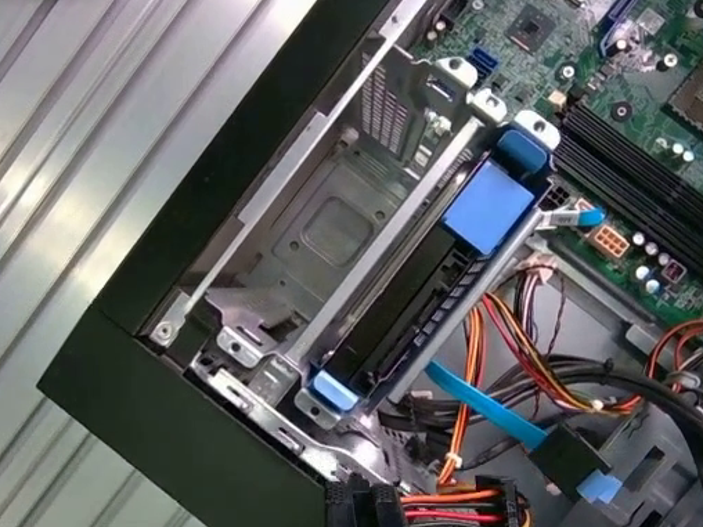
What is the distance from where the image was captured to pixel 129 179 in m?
0.358

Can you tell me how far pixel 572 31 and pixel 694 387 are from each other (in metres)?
0.213

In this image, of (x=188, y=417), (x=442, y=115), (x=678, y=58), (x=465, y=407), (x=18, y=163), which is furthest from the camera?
(x=18, y=163)

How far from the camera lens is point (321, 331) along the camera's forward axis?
7.67 inches

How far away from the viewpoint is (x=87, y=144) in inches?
14.13

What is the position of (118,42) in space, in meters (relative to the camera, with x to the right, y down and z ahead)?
(-0.154, -0.146, 0.360)

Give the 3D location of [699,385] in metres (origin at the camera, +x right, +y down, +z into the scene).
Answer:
(0.183, 0.064, 0.291)

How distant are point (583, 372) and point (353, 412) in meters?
0.151

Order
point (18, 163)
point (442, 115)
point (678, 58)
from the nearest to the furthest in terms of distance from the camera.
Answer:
point (442, 115) → point (678, 58) → point (18, 163)

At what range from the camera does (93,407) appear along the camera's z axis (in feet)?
0.581

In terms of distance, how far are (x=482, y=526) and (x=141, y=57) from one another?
34.1 centimetres

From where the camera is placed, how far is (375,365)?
0.196 metres

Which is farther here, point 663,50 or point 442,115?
point 663,50

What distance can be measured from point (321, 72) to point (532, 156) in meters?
0.075

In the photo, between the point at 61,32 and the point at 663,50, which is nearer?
the point at 663,50

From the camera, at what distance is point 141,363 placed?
0.177m

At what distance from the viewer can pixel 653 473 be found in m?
0.279

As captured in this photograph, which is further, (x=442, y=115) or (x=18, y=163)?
(x=18, y=163)

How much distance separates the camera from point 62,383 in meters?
0.177

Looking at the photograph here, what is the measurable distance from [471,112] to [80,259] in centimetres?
27.9

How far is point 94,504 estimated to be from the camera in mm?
352

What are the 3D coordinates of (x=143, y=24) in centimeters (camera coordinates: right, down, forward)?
(-13.7, -15.7, 36.0)

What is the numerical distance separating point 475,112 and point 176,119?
9.11 inches
